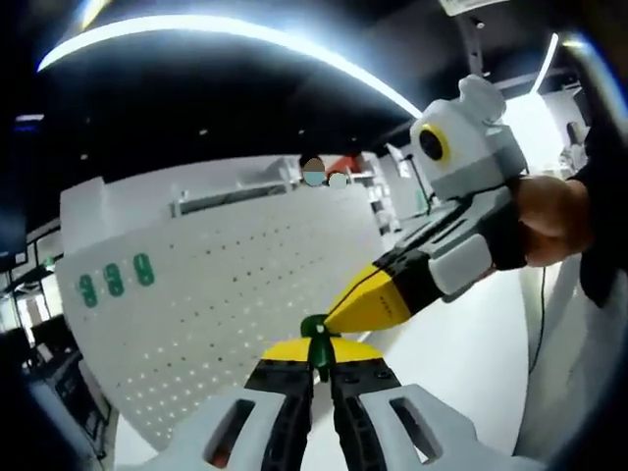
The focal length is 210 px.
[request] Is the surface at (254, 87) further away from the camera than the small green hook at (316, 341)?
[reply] yes
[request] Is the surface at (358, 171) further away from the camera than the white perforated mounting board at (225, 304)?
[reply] yes
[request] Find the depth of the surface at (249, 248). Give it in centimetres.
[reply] 32.4 cm
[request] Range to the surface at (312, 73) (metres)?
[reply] 1.979 m
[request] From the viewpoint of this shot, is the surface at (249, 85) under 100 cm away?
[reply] no
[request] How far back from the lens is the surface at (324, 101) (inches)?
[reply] 102.4 in
